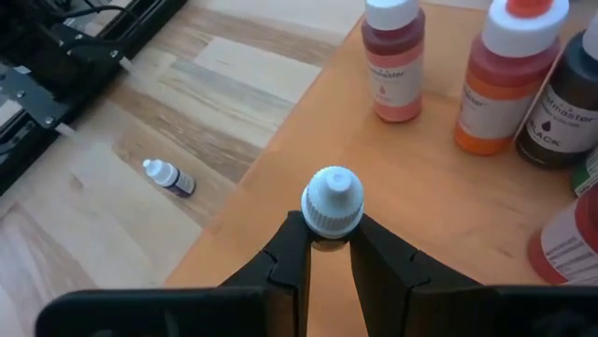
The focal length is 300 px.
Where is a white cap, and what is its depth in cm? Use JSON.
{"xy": [333, 192], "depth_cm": 7.9}
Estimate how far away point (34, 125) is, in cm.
34.9
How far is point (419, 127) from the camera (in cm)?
21.9
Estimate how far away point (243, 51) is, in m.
0.325
